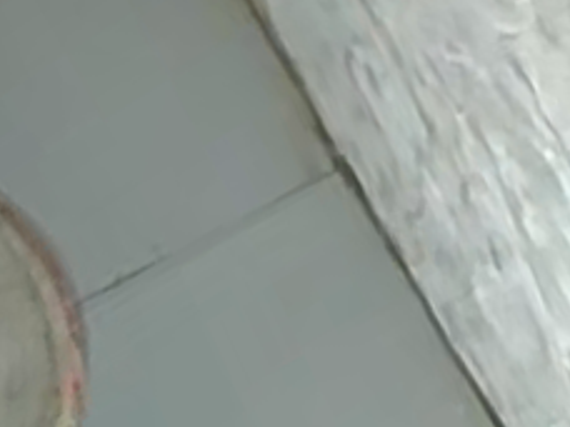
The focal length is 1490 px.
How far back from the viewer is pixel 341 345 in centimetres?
120.2

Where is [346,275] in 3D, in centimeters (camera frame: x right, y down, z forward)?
(4.8, 5.0, 121.2)

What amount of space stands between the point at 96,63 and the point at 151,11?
6.4 cm

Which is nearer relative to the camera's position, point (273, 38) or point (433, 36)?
point (433, 36)

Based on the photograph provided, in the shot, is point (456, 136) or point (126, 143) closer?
point (456, 136)

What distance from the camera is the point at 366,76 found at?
1.026m

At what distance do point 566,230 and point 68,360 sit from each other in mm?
451

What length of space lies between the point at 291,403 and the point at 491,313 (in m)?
0.211

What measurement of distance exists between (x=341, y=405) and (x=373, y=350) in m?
0.051

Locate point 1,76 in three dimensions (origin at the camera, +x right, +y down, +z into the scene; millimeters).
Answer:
(-230, -112, 1200)

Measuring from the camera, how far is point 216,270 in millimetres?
1203

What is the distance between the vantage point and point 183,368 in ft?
3.859

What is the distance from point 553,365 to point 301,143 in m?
0.338

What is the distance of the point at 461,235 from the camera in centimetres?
102.5

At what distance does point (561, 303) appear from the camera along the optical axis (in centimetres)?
90.0

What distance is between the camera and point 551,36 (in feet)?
2.350

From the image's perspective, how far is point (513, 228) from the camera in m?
0.911

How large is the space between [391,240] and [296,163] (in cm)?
10.6

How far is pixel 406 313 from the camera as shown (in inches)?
47.39

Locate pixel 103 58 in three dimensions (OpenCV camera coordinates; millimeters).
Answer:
(-149, -128, 1226)
